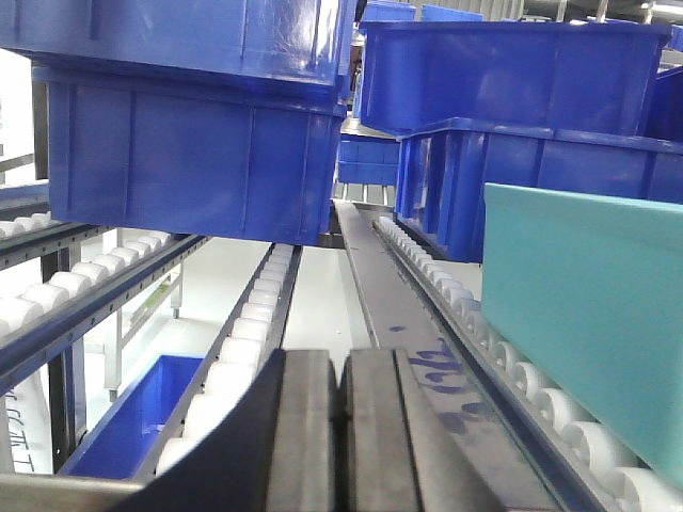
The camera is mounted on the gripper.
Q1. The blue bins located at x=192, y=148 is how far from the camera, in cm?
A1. ~61.1 cm

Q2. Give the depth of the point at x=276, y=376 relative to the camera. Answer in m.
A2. ~0.100 m

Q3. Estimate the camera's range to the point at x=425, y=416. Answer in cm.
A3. ~8.7 cm

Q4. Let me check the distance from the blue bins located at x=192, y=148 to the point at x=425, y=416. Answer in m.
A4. ~0.567 m

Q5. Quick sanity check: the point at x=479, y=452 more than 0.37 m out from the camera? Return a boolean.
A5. false

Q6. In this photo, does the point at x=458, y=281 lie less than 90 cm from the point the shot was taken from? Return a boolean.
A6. true

